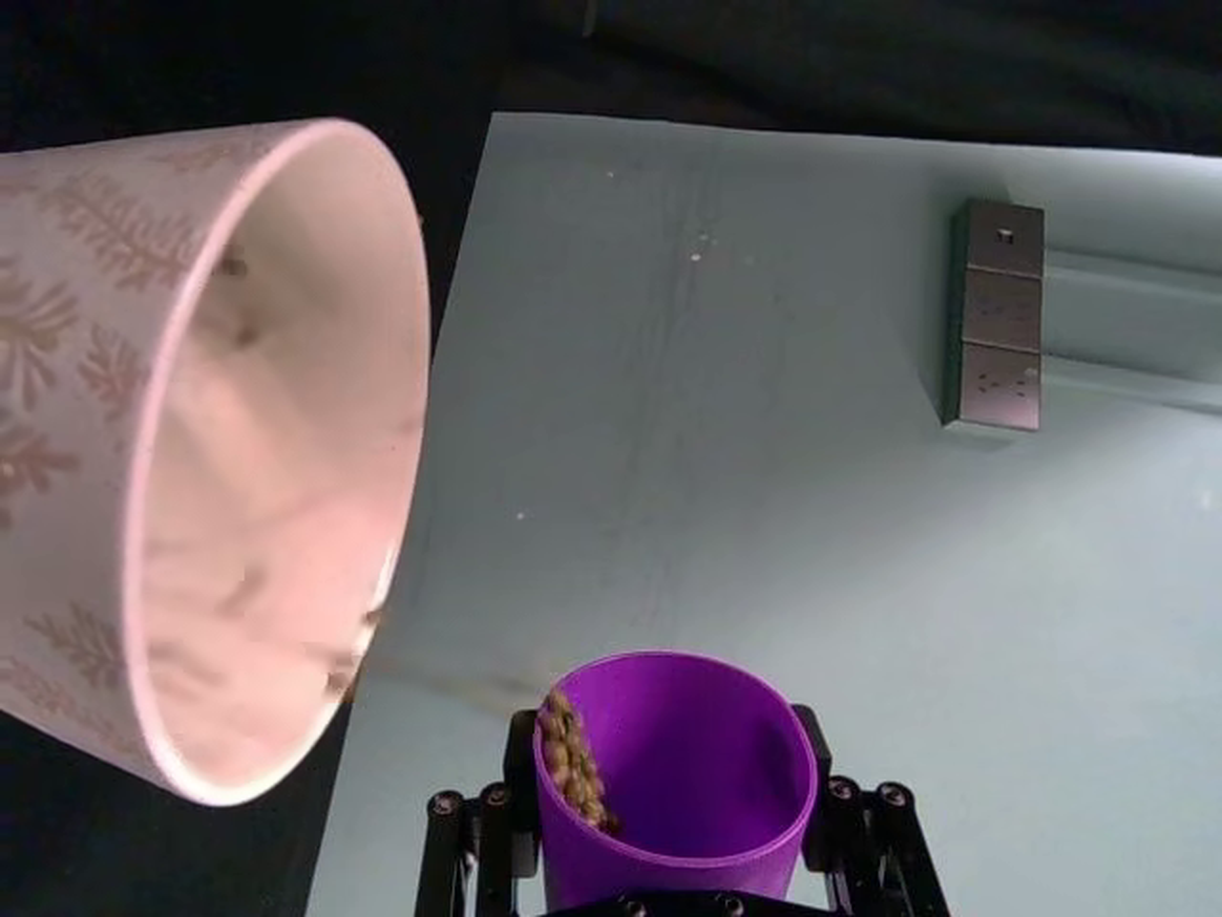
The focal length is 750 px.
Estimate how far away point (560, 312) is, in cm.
82.1
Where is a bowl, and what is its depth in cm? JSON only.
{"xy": [79, 249], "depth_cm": 10.3}
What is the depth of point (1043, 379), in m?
0.818
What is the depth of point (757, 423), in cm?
80.0
